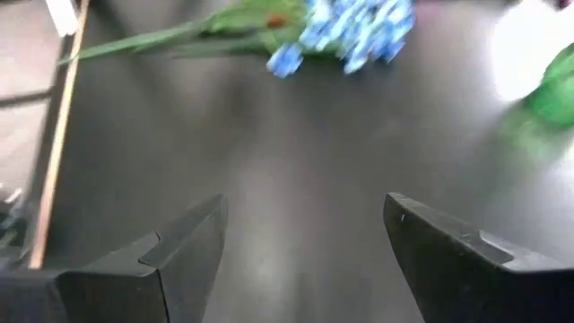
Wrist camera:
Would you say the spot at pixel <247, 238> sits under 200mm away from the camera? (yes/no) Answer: No.
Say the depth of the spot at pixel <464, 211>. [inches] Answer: 11in.
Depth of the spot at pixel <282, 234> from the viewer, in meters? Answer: 0.27m.
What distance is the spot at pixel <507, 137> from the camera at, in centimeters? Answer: 30cm.
